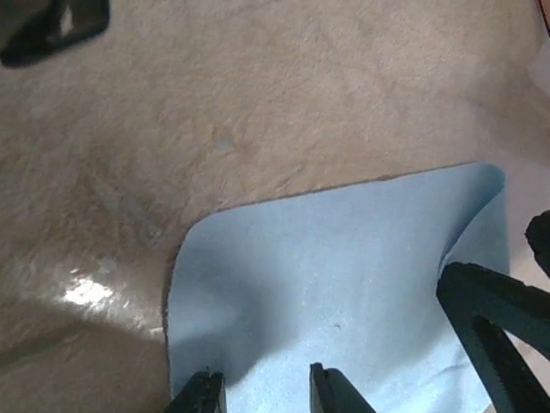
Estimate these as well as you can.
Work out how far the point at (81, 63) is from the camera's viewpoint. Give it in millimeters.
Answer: Depth: 64 mm.
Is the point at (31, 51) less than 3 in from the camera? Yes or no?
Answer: Yes.
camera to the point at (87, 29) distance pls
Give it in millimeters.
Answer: Looks like 64 mm.
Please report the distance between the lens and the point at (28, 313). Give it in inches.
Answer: Estimated at 2.7 in.
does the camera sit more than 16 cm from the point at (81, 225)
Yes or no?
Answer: No.
